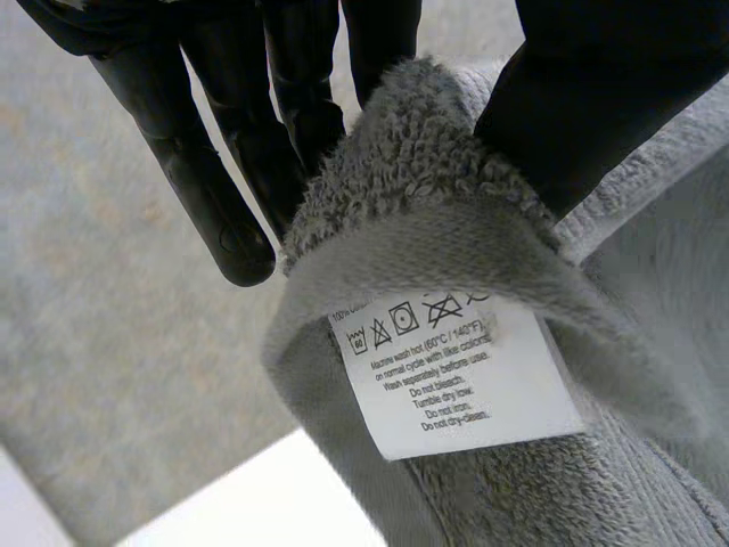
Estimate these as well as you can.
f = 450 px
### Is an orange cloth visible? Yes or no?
no

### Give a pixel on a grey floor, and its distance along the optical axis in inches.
(115, 320), 25 in

